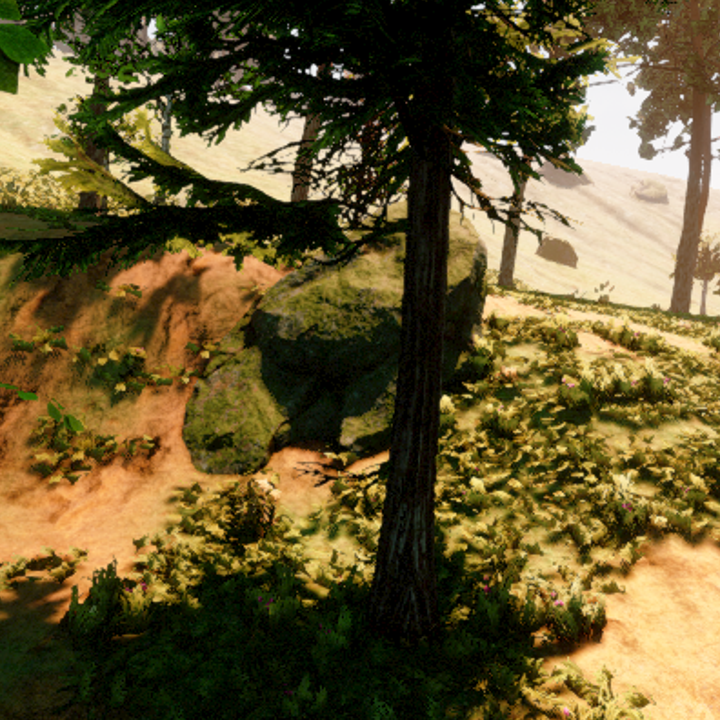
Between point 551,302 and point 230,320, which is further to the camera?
point 551,302

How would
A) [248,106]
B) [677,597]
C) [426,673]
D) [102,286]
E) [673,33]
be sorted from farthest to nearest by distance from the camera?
[673,33], [102,286], [677,597], [426,673], [248,106]

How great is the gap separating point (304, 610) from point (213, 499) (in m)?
2.72

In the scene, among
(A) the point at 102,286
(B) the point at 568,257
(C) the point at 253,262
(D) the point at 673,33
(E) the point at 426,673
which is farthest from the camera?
(B) the point at 568,257

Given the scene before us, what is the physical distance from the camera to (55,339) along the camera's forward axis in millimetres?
9762

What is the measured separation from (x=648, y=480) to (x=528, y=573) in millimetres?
2300

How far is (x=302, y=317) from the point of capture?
32.7 ft

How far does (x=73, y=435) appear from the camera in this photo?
355 inches

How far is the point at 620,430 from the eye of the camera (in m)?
8.55

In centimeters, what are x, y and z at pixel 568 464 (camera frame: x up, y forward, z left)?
(-135, 798, -279)

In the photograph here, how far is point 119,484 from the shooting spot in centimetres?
847

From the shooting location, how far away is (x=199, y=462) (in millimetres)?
8857

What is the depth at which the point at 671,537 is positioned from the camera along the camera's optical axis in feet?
22.5

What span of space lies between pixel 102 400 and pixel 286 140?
202ft

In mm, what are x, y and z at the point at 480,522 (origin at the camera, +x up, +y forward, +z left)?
(-1940, 7427, -1490)

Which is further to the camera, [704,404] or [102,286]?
[102,286]

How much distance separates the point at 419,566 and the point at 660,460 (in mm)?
4097

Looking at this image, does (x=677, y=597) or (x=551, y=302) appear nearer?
(x=677, y=597)

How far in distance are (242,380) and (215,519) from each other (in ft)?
8.50

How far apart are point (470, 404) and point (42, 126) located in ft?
157

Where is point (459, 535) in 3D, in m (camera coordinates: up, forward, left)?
(-2.07, 7.37, -1.21)

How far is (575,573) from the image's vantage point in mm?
6516

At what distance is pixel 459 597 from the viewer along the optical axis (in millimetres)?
6359
